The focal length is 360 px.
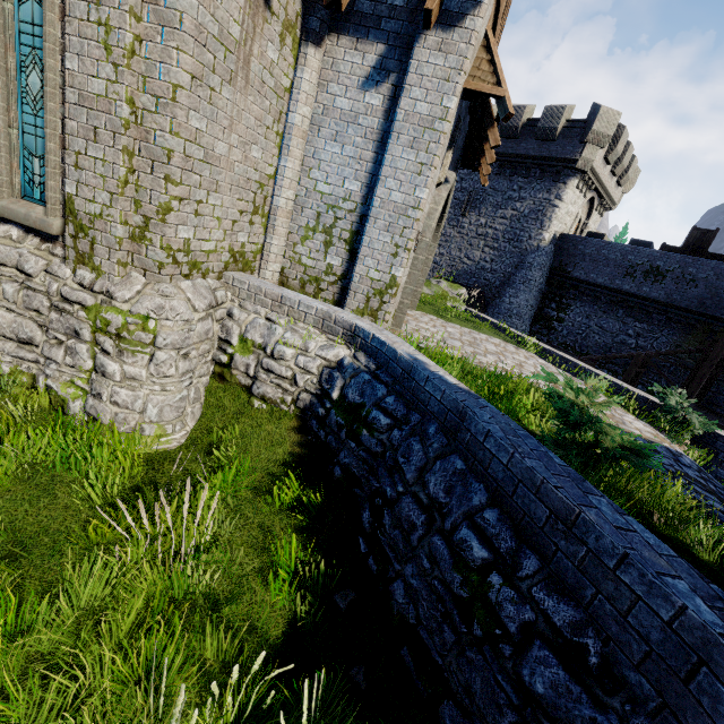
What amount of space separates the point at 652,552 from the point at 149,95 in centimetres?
700

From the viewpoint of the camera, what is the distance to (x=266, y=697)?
313cm

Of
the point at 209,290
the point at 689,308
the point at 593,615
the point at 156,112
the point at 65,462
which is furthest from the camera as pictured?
the point at 689,308

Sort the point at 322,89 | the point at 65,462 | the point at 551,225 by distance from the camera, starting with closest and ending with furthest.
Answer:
the point at 65,462 → the point at 322,89 → the point at 551,225

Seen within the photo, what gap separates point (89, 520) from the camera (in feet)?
14.2

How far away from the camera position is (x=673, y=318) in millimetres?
20250

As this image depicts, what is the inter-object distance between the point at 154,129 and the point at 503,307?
24.1 m

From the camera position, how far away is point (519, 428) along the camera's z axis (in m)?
3.76

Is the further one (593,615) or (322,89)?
(322,89)

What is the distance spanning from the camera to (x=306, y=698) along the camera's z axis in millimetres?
2670

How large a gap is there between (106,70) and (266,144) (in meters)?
2.60

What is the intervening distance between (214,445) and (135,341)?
1.92m

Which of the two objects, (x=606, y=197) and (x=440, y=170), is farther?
(x=606, y=197)

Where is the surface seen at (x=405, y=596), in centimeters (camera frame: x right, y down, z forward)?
(43, 233, 359)

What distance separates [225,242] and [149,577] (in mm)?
5168

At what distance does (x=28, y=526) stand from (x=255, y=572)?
257 centimetres

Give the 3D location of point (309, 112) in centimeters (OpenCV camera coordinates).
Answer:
(-101, -478, 693)

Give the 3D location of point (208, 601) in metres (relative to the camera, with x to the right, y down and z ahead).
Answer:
(-1.64, 2.55, 3.86)

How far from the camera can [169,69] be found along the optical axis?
4.52 metres

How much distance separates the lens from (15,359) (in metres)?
5.94

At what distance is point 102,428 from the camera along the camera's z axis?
5.49 meters

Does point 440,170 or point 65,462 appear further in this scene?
point 440,170

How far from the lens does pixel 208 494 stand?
4742 mm
